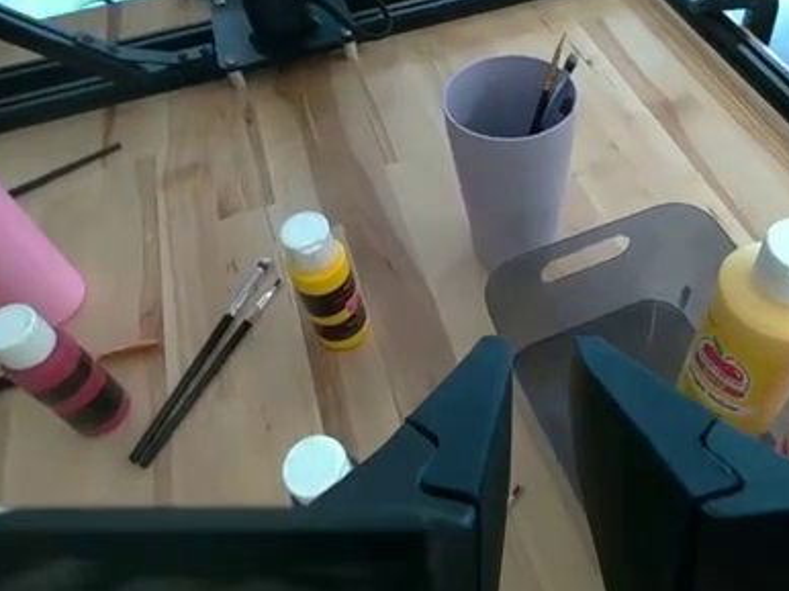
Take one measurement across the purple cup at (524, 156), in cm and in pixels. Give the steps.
True size ≈ 6.5 cm
Edge pixels: (457, 170), (571, 147)
Apparent size = √((571 − 457)² + (170 − 147)²) = 116 px
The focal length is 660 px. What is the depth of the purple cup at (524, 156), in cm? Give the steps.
Distance = focal length × true size ÷ apparent size = 660 × 6.5 ÷ 116 = 37.0 cm
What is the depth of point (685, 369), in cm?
31.6
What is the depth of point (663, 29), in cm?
61.6
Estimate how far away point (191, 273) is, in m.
0.46
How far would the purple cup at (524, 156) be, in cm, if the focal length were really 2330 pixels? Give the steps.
Distance = focal length × true size ÷ apparent size = 2330 × 6.5 ÷ 116 = 130.6 cm
